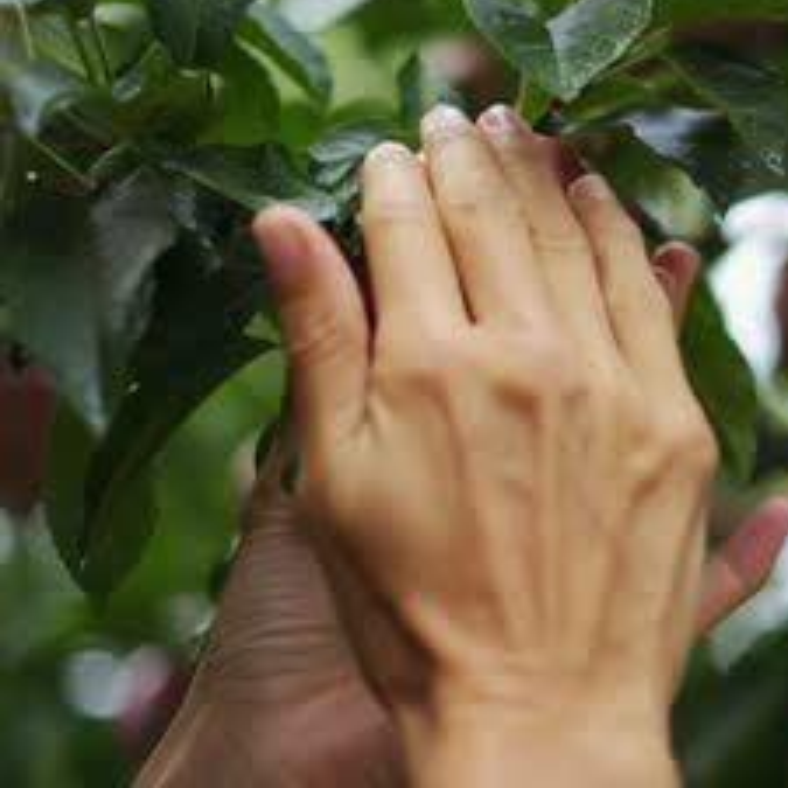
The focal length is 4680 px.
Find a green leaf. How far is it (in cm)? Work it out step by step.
Pixel: (162, 408)
Endpoints: (82, 586), (243, 253)
Size in the image = sqrt((243 - 82)^2 + (586 - 253)^2) = 370 px
True size ≈ 9.4 cm
Distance from the camera = focal length * true size / size in the image = 4680 * 9.4 / 370 = 118.9 cm
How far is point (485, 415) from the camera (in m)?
1.11
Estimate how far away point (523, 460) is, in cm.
111.4
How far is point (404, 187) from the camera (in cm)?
113.4
